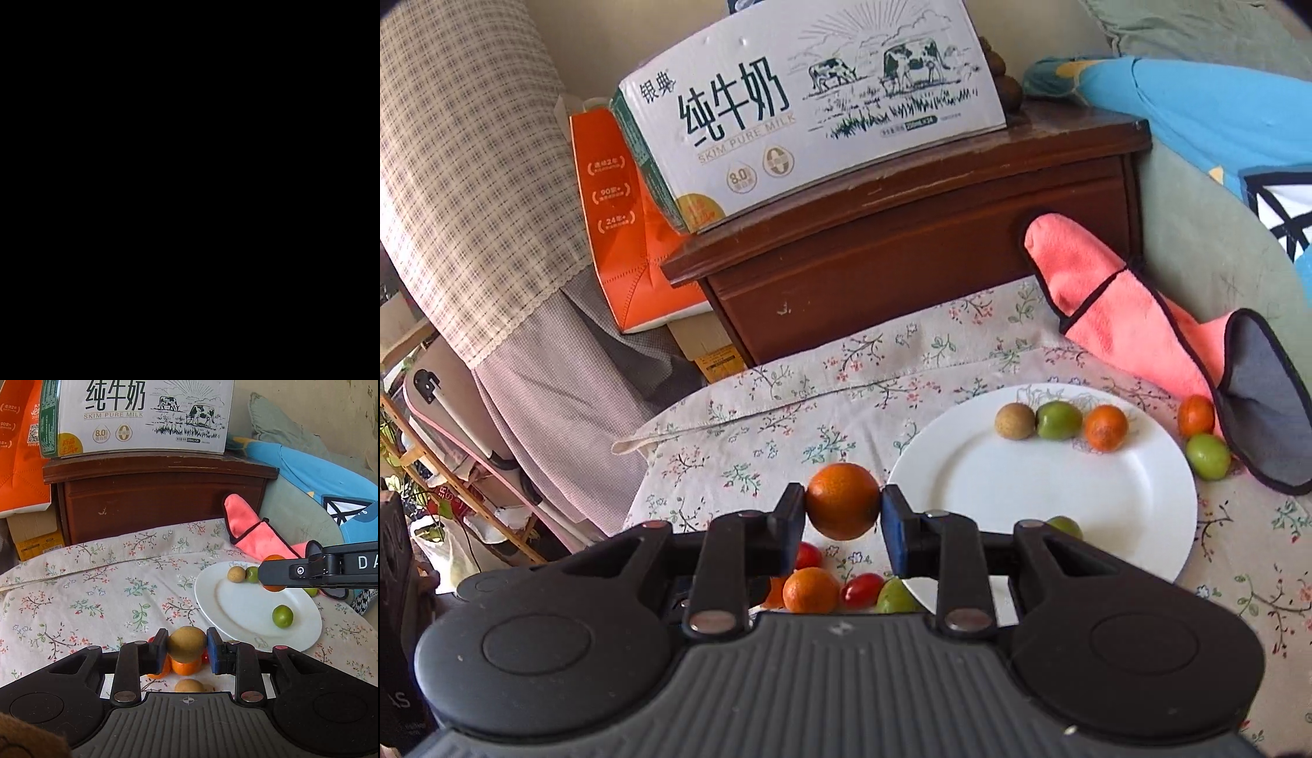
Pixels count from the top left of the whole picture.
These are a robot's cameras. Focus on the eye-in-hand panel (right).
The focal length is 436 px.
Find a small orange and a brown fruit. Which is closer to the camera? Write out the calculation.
Small orange: at (1105, 427), depth: about 24.3 cm
Brown fruit: at (1015, 421), depth: about 28.1 cm
Comparison: 24.3 < 28.1
Closer: small orange
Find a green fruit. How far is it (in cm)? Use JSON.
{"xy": [1209, 456], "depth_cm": 20.1}
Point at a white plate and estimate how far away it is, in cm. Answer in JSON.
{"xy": [980, 485], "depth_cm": 27.5}
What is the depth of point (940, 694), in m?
0.042
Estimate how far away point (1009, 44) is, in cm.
48.6
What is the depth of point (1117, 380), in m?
0.305
